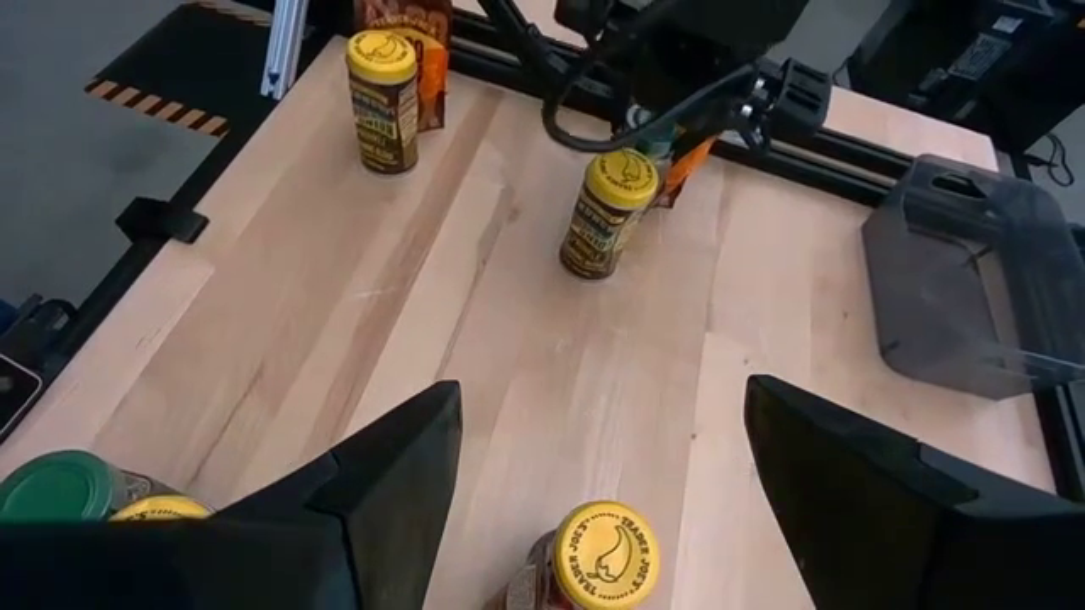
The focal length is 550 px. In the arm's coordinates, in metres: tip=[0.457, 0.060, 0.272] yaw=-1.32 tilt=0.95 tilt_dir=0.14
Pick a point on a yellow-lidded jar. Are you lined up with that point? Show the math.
Yellow-lidded jar: pixel (619, 187)
Where the gripper would land if lowered vertically: (494, 581)
Gap right in the picture ≈ 0.062 m
Gap up in the picture ≈ 0.227 m
Picture right, in the arm's axes = (cos(yaw), sin(yaw)) = (cos(-1.32), sin(-1.32)) = (0.248, -0.969)
Picture up, in the arm's axes = (-sin(yaw), cos(yaw)) = (0.969, 0.248)
Move = gap right × picture right + gap up × picture up = 0.062 × (0.248, -0.969) + 0.227 × (0.969, 0.248) = (0.235, -0.004) m
New position = tip + move = (0.457, 0.060) + (0.235, -0.004) = (0.692, 0.056) m
Distance to move = √(0.235² + (-0.004)²) = 0.235 m
Lined up (within 0.02 m)? 0.235 ≥ 0.02, so no
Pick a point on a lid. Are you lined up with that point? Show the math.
Lid: pixel (604, 544)
Where the gripper would land if lowered vertically: (494, 581)
Gap right in the picture ≈ 0.042 m
Gap up in the picture ≈ 0.004 m
Picture right, in the arm's axes = (cos(yaw), sin(yaw)) = (cos(-1.32), sin(-1.32)) = (0.248, -0.969)
Picture up, in the arm's axes = (-sin(yaw), cos(yaw)) = (0.969, 0.248)
Move = gap right × picture right + gap up × picture up = 0.042 × (0.248, -0.969) + 0.004 × (0.969, 0.248) = (0.014, -0.040) m
New position = tip + move = (0.457, 0.060) + (0.014, -0.040) = (0.471, 0.020) m
Distance to move = √(0.014² + (-0.040)²) = 0.042 m
Lined up (within 0.02 m)? 0.042 ≥ 0.02, so no
